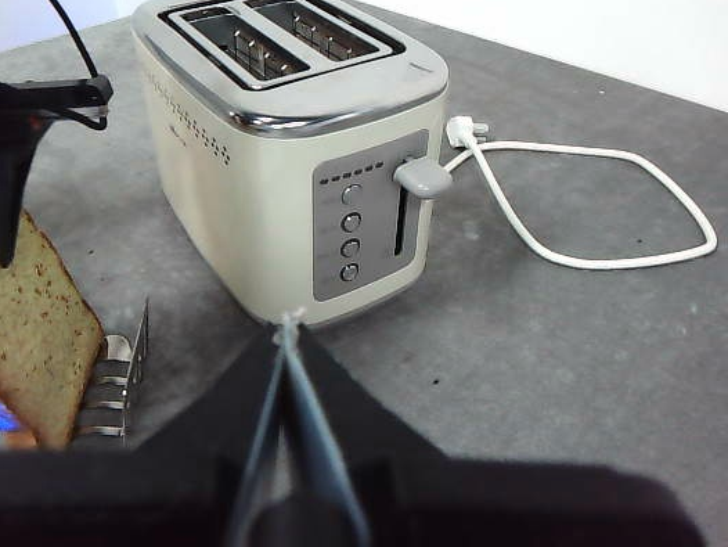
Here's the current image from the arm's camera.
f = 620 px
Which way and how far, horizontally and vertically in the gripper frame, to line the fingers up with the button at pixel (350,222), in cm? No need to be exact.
3 right, 7 down
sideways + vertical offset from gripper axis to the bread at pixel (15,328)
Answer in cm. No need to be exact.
14 left, 10 down
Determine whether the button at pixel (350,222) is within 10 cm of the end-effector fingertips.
nope
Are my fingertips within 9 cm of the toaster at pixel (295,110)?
nope
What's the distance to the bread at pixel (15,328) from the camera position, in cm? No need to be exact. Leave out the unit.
32
